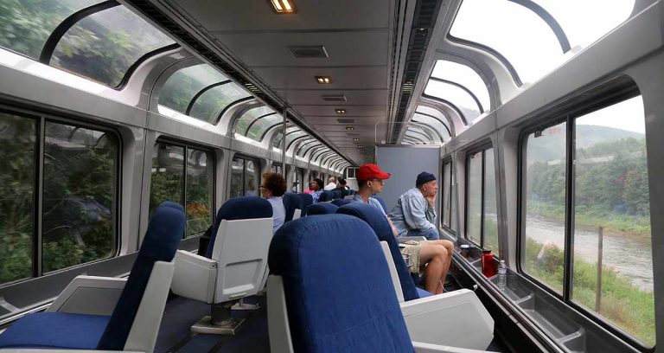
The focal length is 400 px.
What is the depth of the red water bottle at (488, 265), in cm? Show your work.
Opposite edges: (487, 250), (489, 277)
True span ≈ 34.7 cm
Span in pixels = √((489 − 487)² + (277 − 250)²) = 27 px
Depth = focal length × true span ÷ span in pixels = 400 × 34.7 ÷ 27 = 514.1 cm
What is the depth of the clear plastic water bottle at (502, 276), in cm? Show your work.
Opposite edges: (502, 259), (501, 289)
True span ≈ 36.1 cm
Span in pixels = √((502 − 501)² + (289 − 259)²) = 30 px
Depth = focal length × true span ÷ span in pixels = 400 × 36.1 ÷ 30 = 481.3 cm
